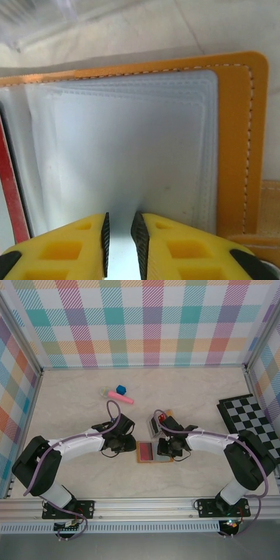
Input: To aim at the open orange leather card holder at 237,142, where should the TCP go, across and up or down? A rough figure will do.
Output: 35 millimetres to the right, then 39 millimetres up
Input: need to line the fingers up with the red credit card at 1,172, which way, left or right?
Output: left
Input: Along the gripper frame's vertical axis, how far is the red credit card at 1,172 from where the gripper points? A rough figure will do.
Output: 15 millimetres up
